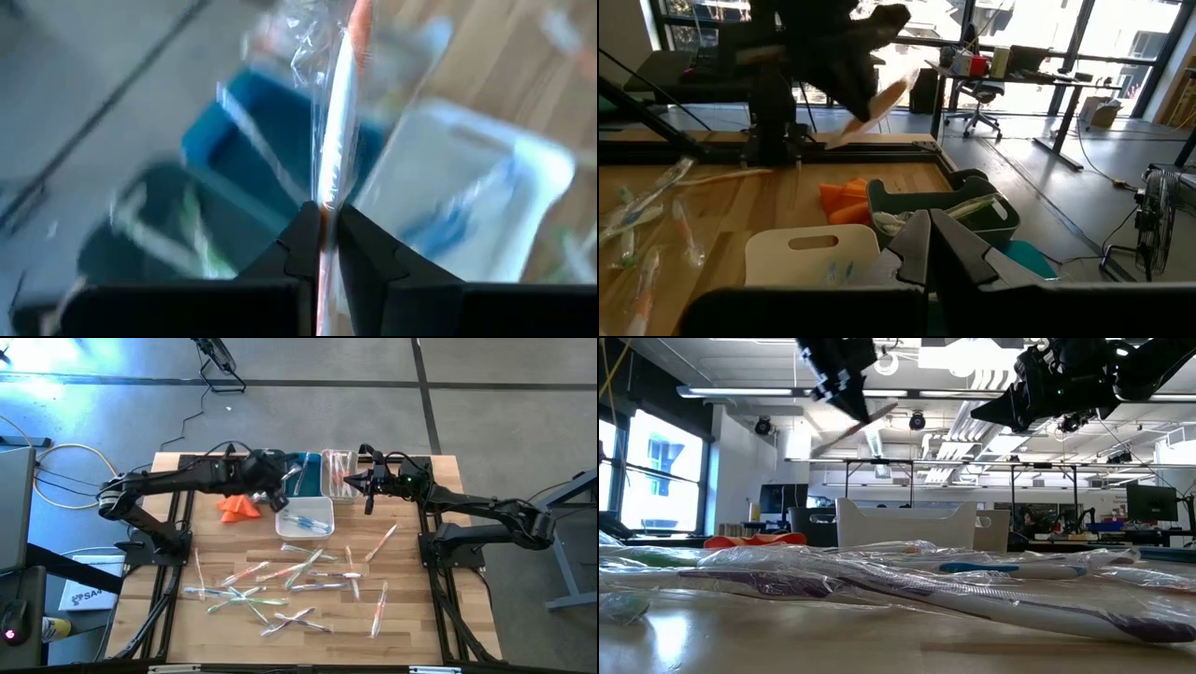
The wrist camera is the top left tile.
To grasp the dark green bin at [149, 257], the jaws have to slide left.
In this image, the depth of the dark green bin at [149, 257] is roughly 0.328 meters.
